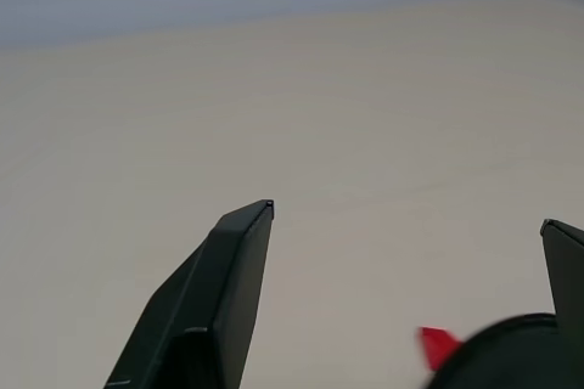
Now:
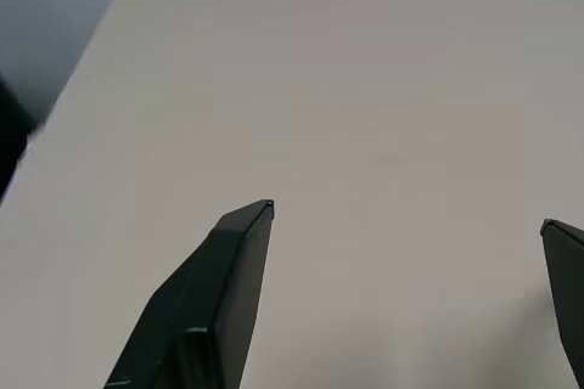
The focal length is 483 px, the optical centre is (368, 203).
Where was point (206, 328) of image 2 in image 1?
on the gripper
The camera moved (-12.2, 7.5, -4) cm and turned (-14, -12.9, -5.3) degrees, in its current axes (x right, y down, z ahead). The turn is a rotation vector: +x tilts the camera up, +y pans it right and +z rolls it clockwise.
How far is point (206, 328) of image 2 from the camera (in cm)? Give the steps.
Match in image 1: it moves with the camera, so can't triangulate
Depth ≈ 7.6 cm
